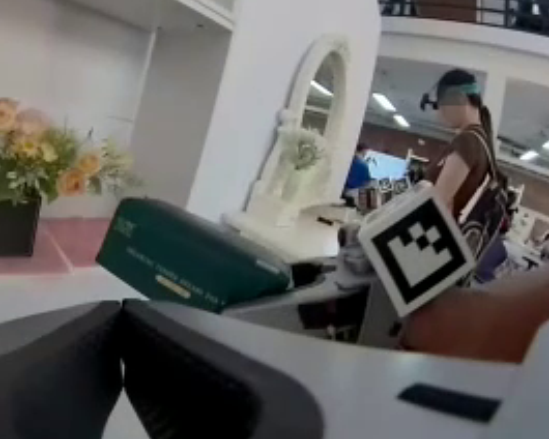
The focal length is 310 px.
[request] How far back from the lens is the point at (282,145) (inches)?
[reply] That's 51.2 in.
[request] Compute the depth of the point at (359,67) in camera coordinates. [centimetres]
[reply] It's 192.7 cm away.
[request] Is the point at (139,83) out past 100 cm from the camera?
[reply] no
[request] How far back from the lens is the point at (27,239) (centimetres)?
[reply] That's 41.0 cm.
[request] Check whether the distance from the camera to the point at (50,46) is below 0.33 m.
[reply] no
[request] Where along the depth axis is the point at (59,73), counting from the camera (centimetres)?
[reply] The camera is 47.9 cm from the point at (59,73).
